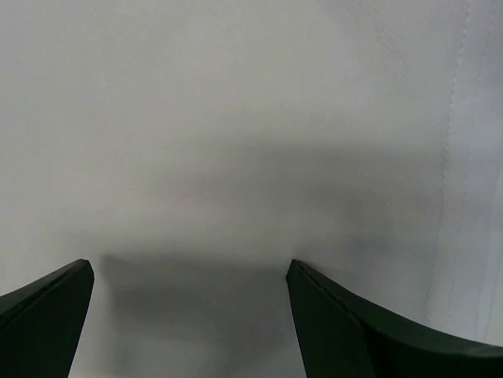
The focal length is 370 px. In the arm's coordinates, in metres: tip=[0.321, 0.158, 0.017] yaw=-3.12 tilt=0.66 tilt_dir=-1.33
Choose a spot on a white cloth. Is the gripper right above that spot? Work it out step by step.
White cloth: pixel (235, 137)
Going straight down, the gripper lands at: (192, 266)
Error right in the picture ≈ 0.017 m
Error up in the picture ≈ 0.053 m
Picture right, in the arm's axes = (cos(yaw), sin(yaw)) = (cos(-3.12), sin(-3.12)) = (-1.000, -0.022)
Picture up, in the arm's axes = (-sin(yaw), cos(yaw)) = (0.022, -1.000)
Move = error right × picture right + error up × picture up = 0.017 × (-1.000, -0.022) + 0.053 × (0.022, -1.000) = (-0.016, -0.053) m
New position = tip + move = (0.321, 0.158) + (-0.016, -0.053) = (0.305, 0.105) m
Length of the move = √((-0.016)² + (-0.053)²) = 0.055 m
Lined up (within 0.02 m)? 0.055 ≥ 0.02, so no
